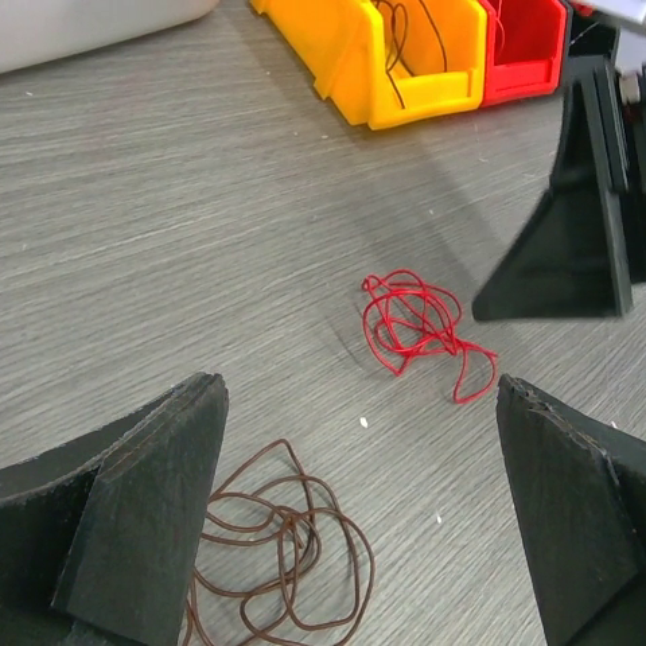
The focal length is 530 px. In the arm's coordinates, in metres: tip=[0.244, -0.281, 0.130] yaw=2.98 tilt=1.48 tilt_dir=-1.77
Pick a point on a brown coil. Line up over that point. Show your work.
Brown coil: at (292, 524)
Where the gripper would land: (263, 494)
Offset right in the image ~ 0.013 m
Offset up in the image ~ -0.012 m
Image right, in the arm's axes = (cos(yaw), sin(yaw)) = (cos(2.98), sin(2.98)) = (-0.987, 0.161)
Image up, in the arm's axes = (-sin(yaw), cos(yaw)) = (-0.161, -0.987)
Move = offset right * image right + offset up * image up = 0.013 * (-0.987, 0.161) + (-0.012) * (-0.161, -0.987) = (-0.011, 0.014) m
Goal = tip + move = (0.244, -0.281) + (-0.011, 0.014) = (0.233, -0.267) m
Distance to move = sqrt((-0.011)**2 + 0.014**2) = 0.018 m
Lined up to begin with (within 0.02 m)? 0.018 < 0.02, so yes
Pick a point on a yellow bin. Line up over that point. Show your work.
Yellow bin: at (403, 84)
Where the gripper would land: (263, 494)
Offset right in the image ~ 0.051 m
Offset up in the image ~ 0.265 m
Image right, in the arm's axes = (cos(yaw), sin(yaw)) = (cos(2.98), sin(2.98)) = (-0.987, 0.161)
Image up, in the arm's axes = (-sin(yaw), cos(yaw)) = (-0.161, -0.987)
Move = offset right * image right + offset up * image up = 0.051 * (-0.987, 0.161) + 0.265 * (-0.161, -0.987) = (-0.093, -0.253) m
Goal = tip + move = (0.244, -0.281) + (-0.093, -0.253) = (0.151, -0.534) m
Distance to move = sqrt((-0.093)**2 + (-0.253)**2) = 0.270 m
Lined up to begin with (within 0.02 m)? 0.270 >= 0.02, so no
